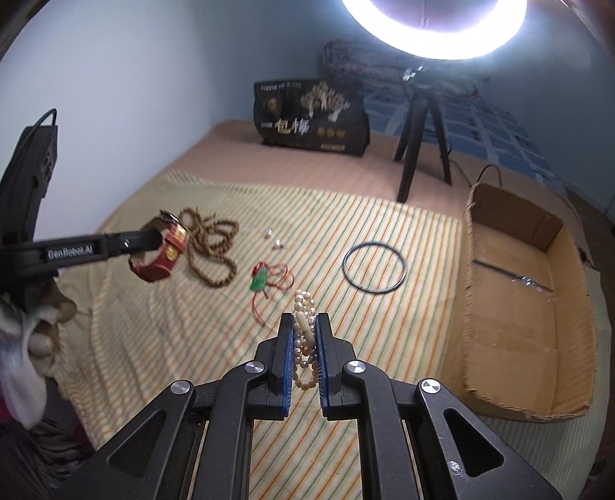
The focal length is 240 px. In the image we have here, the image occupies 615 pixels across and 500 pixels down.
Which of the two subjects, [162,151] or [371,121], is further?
[371,121]

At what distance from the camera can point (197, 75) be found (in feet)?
1.554

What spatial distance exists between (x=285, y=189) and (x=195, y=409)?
1.102 feet

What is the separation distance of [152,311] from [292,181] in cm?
28.4

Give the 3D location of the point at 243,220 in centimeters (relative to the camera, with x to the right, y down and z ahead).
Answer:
(-8.9, -4.1, 32.8)

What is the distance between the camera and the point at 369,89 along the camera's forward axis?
88.5 centimetres

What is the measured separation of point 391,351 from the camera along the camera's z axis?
18.9 cm

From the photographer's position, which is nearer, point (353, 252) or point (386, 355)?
point (386, 355)

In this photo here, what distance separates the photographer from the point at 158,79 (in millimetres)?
389

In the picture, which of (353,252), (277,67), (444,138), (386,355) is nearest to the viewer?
(386,355)

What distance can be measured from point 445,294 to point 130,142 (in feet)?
2.119

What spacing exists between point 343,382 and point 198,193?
0.402 meters

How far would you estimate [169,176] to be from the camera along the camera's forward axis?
0.451 m

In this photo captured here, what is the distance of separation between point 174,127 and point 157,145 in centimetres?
6.7

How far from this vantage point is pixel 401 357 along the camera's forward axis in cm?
18.4

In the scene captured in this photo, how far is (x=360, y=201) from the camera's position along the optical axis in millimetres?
325

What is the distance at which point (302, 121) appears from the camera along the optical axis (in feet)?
1.379

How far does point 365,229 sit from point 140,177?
523 millimetres

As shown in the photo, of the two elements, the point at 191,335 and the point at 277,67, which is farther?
the point at 277,67

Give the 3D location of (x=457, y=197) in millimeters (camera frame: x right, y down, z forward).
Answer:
(239, -85, 327)

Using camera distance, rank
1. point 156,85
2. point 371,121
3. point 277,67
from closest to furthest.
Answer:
1. point 156,85
2. point 371,121
3. point 277,67

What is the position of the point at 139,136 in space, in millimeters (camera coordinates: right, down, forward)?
(-389, -270, 419)

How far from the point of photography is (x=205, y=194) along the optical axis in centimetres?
38.3
